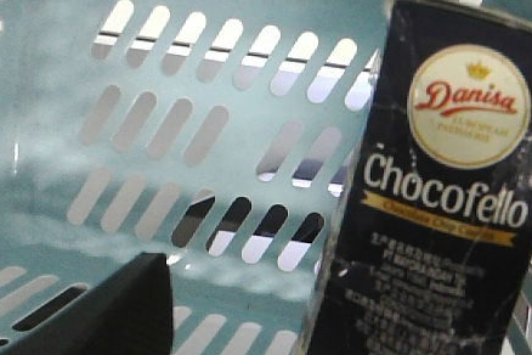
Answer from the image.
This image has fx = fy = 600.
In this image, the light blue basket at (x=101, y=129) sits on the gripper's left.
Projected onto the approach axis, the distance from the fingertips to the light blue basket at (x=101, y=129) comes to 183 millimetres.
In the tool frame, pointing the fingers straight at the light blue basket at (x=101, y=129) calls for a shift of 123 millimetres to the left and 30 millimetres down.
